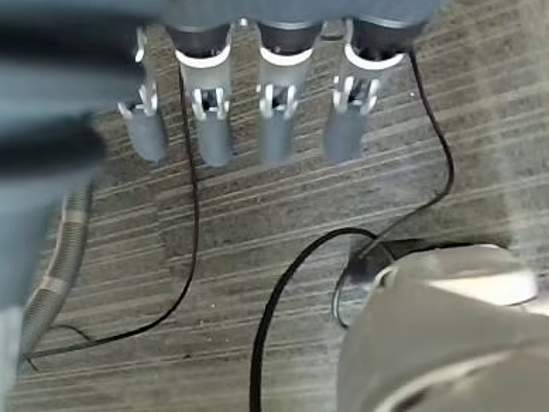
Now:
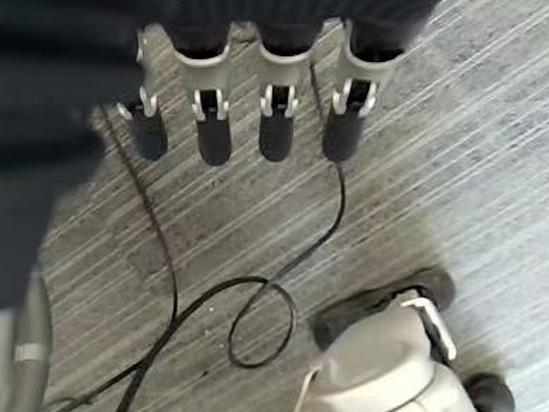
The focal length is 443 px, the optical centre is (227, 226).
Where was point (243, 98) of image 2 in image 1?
[310, 136]
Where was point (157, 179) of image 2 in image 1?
[210, 177]
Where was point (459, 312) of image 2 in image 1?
hidden
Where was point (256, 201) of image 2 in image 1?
[286, 230]
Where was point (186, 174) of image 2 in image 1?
[236, 183]
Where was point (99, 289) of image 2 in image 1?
[129, 250]
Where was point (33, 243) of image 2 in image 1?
on the gripper
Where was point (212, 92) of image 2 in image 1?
on the gripper
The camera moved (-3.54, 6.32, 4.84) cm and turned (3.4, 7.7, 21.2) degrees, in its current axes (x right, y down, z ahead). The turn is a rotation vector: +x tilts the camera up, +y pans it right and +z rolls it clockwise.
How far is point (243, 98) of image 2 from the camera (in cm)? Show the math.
Same point in image 1: (310, 136)
Lens distortion: small
With the camera's turn undone = (310, 136) rotated by (-3.4, -7.7, -21.2) degrees = (218, 151)
Shift in y = 151 - 98 = 53 px
Pixels from centre = 151 - 226 = -75 px
Depth = (focal length * move down - pixels from centre * move ahead) / shift = (443 * 6.32 - (-75) * 4.84) / 53 = (2799.76 - (-363)) / 53 = 3162.76 / 53 = 59.7 cm
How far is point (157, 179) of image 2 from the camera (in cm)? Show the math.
Same point in image 1: (210, 177)
Lens distortion: small
With the camera's turn undone = (210, 177) rotated by (-3.4, -7.7, -21.2) degrees = (139, 223)
Shift in y = 223 - 179 = 44 px
Pixels from centre = 223 - 226 = -3 px
Depth = (focal length * move down - pixels from centre * move ahead) / shift = (443 * 6.32 - (-3) * 4.84) / 44 = (2799.76 - (-14.52)) / 44 = 2814.28 / 44 = 64.0 cm
